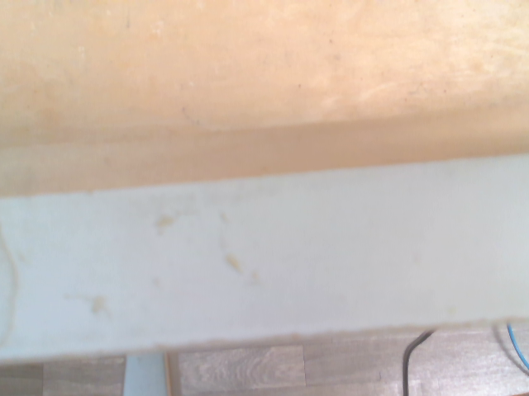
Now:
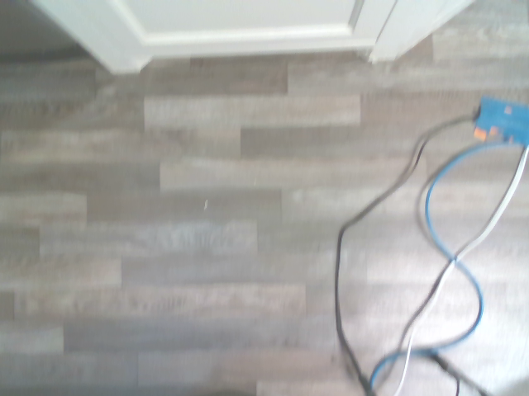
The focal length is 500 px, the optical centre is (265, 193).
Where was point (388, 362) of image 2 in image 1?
out of view
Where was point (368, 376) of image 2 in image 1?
out of view
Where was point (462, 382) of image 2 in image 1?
out of view
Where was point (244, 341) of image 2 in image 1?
out of view
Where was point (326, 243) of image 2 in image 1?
[388, 368]
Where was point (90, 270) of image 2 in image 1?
out of view
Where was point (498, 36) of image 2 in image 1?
out of view
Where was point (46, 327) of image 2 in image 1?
out of view
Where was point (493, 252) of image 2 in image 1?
out of view
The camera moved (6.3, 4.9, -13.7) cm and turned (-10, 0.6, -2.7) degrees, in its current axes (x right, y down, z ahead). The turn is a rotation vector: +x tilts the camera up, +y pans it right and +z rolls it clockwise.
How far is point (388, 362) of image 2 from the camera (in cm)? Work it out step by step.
Same point in image 1: out of view, so can't triangulate
Estimated depth ≈ 101.0 cm
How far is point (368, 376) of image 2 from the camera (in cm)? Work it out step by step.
Same point in image 1: out of view, so can't triangulate
Estimated depth ≈ 101.1 cm
